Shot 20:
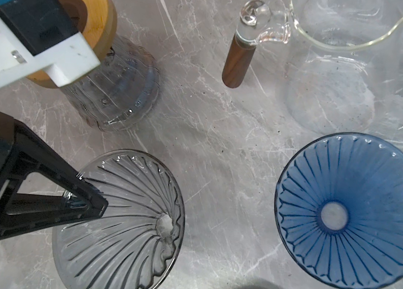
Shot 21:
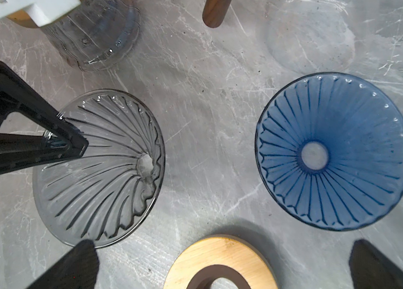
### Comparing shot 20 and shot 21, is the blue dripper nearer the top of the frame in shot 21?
yes

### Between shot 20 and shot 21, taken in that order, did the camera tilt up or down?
down

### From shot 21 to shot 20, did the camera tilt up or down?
up

